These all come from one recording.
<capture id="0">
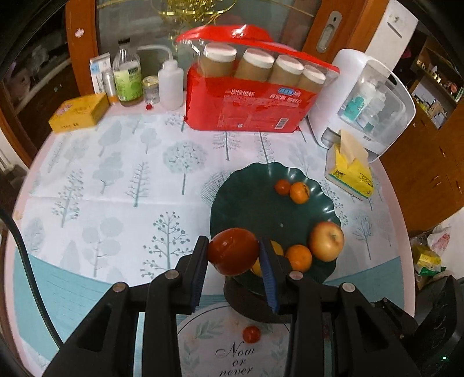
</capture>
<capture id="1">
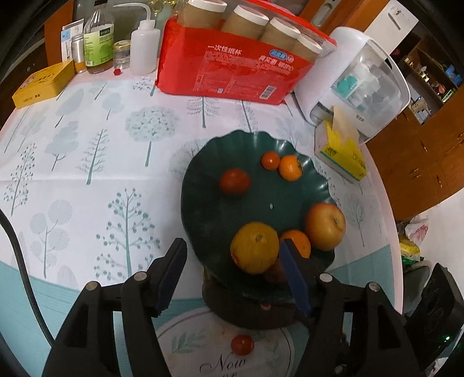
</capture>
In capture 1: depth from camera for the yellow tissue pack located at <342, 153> 31.0cm.
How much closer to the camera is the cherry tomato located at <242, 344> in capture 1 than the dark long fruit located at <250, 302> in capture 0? 6.5cm.
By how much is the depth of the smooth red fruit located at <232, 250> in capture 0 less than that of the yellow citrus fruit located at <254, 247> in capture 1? 5.6cm.
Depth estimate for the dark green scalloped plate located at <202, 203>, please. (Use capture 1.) 20.3cm.
